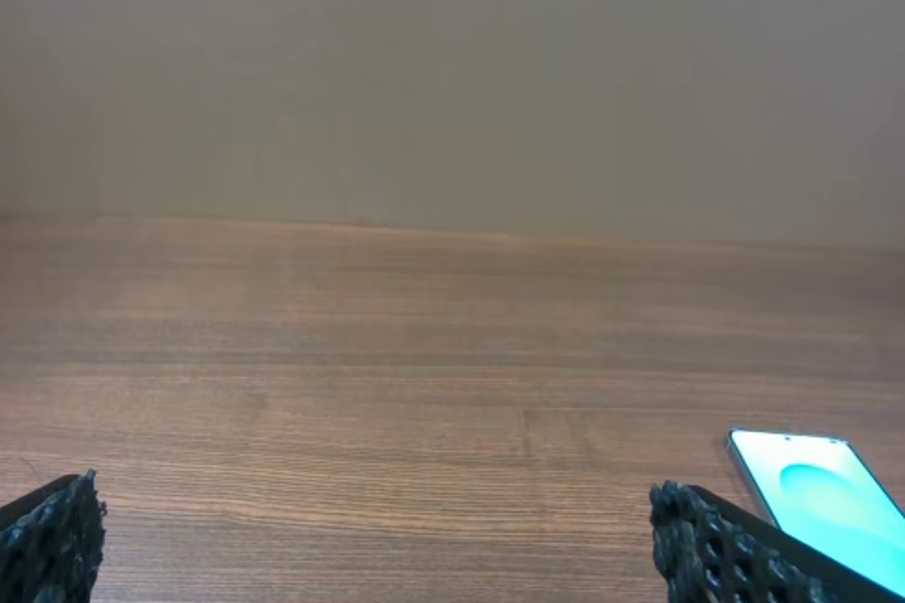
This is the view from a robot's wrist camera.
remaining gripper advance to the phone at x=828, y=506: 165 mm
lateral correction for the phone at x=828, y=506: right
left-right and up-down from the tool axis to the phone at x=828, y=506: right: 235 mm, down: 166 mm
